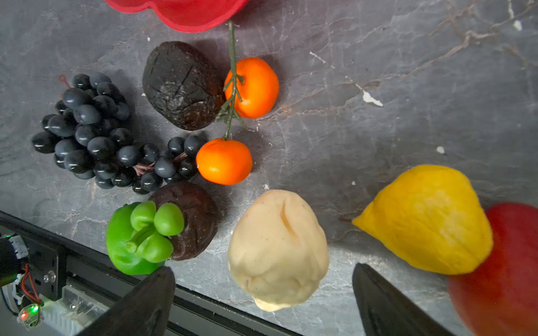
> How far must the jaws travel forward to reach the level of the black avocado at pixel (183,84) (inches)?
3.1 inches
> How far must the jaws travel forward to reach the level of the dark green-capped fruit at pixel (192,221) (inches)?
1.9 inches
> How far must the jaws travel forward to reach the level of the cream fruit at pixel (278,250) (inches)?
0.4 inches
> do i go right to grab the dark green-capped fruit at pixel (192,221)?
No
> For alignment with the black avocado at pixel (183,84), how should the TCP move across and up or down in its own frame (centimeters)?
Left by 5.2 centimeters; up by 7.7 centimeters
